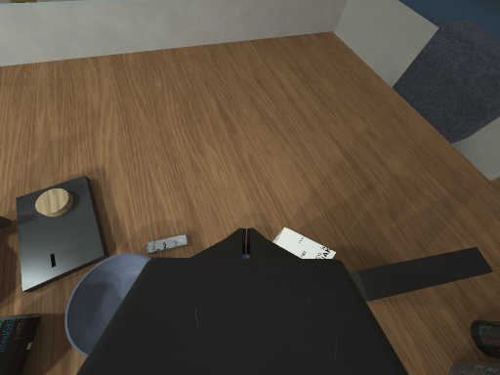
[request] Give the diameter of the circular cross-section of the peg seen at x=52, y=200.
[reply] 2.1 in
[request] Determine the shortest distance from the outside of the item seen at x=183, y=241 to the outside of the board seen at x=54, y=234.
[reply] 2.7 in
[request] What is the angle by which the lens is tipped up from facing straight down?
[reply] 29 deg
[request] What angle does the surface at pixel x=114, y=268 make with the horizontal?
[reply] 48 deg
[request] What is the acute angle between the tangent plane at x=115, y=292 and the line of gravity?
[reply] 90 deg
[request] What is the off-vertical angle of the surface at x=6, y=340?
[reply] 39 deg
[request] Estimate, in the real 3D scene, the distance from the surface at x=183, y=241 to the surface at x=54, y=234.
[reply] 8.9 in
